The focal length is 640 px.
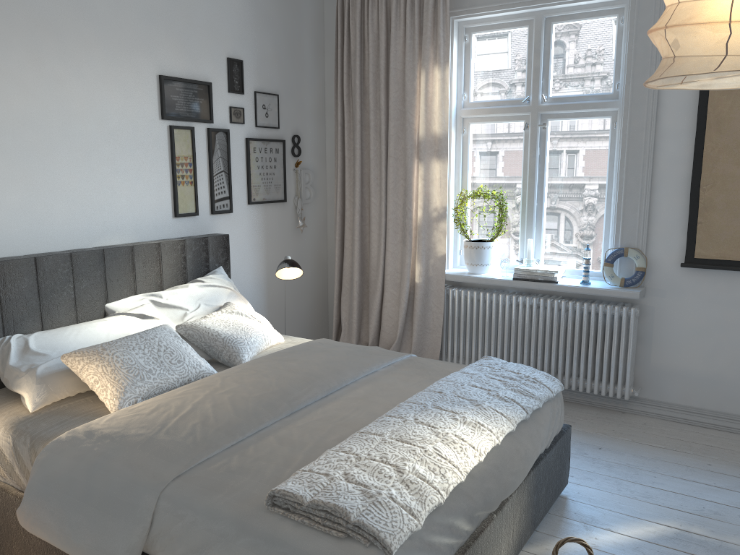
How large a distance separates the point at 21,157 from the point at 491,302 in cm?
273

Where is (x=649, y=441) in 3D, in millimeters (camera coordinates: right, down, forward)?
(1474, 805, 3381)

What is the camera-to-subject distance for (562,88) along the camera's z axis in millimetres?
3870

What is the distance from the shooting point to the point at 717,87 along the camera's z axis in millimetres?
1422

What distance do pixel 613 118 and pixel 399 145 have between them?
1.29 m

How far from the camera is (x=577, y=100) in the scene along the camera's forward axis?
3810 mm

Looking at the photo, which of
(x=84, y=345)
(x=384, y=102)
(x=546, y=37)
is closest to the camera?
(x=84, y=345)

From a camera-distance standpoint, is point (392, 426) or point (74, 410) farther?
point (74, 410)

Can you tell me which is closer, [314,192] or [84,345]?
[84,345]

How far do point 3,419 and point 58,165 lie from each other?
4.11 ft

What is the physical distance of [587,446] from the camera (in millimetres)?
3321

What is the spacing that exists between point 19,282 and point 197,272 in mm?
1000

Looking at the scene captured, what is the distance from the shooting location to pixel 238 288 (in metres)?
4.10

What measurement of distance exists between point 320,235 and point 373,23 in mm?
1514

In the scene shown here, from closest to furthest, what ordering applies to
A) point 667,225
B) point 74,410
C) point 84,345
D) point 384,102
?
1. point 74,410
2. point 84,345
3. point 667,225
4. point 384,102

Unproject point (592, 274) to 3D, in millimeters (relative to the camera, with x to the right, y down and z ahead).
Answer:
(1361, -92, 3926)

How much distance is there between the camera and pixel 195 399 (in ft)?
7.59

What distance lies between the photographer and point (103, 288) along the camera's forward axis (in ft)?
10.1

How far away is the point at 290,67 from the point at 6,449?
3.01 meters

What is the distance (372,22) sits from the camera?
4106 millimetres

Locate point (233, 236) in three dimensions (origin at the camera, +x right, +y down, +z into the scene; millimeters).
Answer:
(-854, -330, 4018)

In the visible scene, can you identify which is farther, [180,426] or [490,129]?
[490,129]

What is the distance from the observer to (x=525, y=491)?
232 cm
